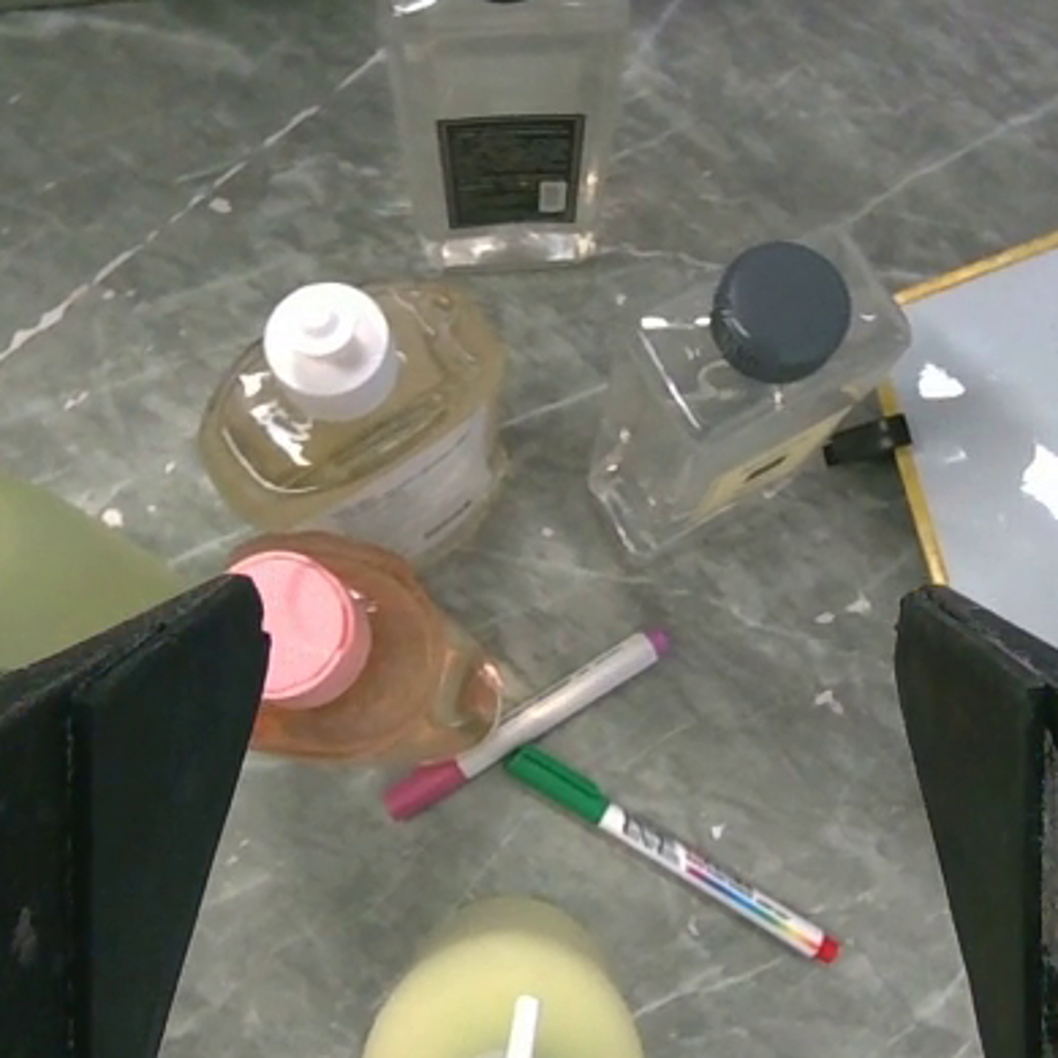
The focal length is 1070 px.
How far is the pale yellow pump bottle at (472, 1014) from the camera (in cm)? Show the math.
True span ≈ 6.7 cm
Edges: (379, 1014), (629, 1014)
Span in pixels = 629 - 379 = 250 px
Depth = focal length · true span / span in pixels = 1070 · 6.7 / 250 = 28.7 cm
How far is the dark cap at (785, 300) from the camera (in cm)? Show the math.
True span ≈ 3.6 cm
Edges: (748, 376), (810, 252)
Span in pixels = √((810 - 748)² + (376 - 252)²) = 139 px
Depth = focal length · true span / span in pixels = 1070 · 3.6 / 139 = 27.7 cm
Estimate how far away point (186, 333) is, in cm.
44.5
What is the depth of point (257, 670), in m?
0.14
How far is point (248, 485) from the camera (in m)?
0.29
